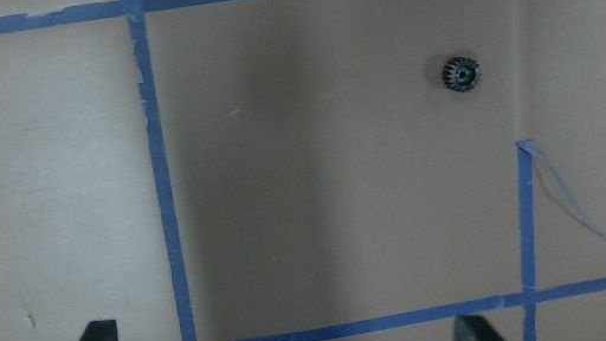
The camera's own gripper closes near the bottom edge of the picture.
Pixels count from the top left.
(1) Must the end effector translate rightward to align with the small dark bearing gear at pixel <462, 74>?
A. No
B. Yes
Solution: B
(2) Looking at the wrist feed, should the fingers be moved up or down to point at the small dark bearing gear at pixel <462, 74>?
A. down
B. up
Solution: B
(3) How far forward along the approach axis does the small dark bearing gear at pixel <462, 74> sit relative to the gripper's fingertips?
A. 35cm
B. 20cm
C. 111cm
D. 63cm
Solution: B
